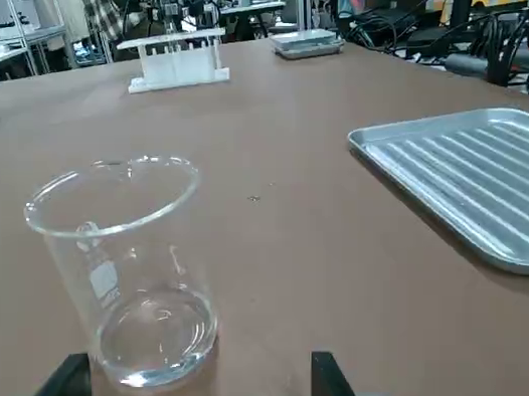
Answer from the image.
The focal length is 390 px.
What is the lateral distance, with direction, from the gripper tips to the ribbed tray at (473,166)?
right 23.4 cm
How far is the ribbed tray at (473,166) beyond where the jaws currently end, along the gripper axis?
20.8 cm
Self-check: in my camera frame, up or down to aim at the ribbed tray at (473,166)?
up
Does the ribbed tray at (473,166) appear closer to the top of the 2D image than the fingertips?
yes
